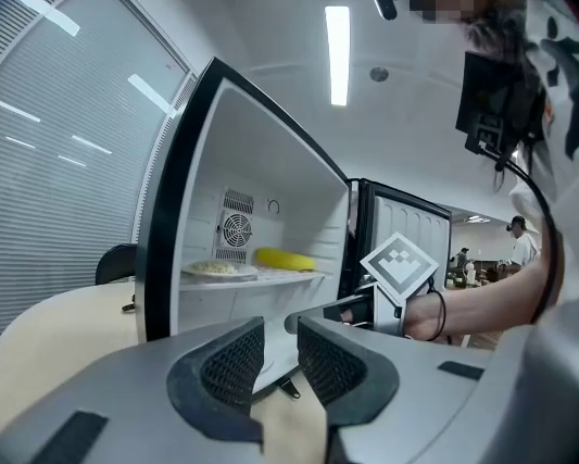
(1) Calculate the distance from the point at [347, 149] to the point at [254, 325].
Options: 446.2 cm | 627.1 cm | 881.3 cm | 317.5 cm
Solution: 317.5 cm
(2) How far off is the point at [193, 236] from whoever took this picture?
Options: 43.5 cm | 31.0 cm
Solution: 31.0 cm
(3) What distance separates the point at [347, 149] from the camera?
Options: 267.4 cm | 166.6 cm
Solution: 267.4 cm
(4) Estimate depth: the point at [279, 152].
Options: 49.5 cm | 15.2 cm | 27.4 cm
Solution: 27.4 cm
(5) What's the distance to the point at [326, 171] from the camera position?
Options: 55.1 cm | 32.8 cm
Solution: 32.8 cm
